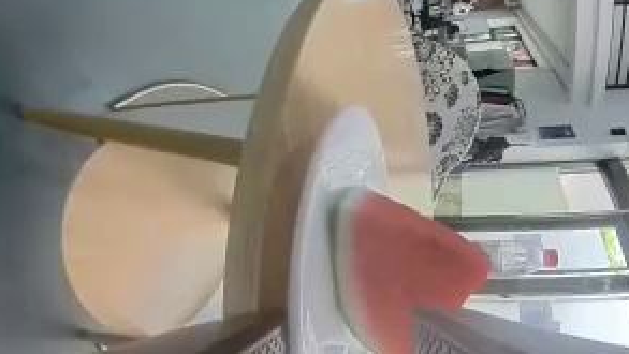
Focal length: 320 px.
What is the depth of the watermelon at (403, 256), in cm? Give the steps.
True size ≈ 5.3 cm
Endpoints: (348, 315), (437, 221)
Size in the image = √((437 - 348)² + (315 - 221)²) = 129 px
Depth = focal length · true size / size in the image = 320 · 5.3 / 129 = 13.1 cm
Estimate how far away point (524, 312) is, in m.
2.467
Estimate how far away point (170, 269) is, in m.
0.497
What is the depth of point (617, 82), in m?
3.661
